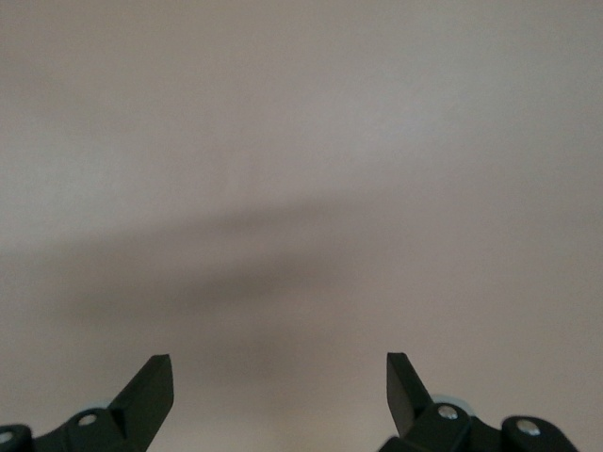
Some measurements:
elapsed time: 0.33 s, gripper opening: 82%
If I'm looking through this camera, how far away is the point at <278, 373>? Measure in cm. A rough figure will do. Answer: It's roughly 58 cm from the lens.
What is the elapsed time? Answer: 0.33 s
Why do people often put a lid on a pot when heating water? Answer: A lid keeps heat in, so the water boils sooner.
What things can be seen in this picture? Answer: Two black gripper fingers and a plain pale surface
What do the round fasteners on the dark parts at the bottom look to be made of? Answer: They look like they are made of shiny metal.
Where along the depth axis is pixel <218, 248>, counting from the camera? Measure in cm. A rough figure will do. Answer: Approximately 55 cm.
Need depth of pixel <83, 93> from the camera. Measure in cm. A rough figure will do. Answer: 53 cm or so.
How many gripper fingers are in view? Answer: Two
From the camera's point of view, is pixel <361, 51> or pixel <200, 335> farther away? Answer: It would be pixel <200, 335>.
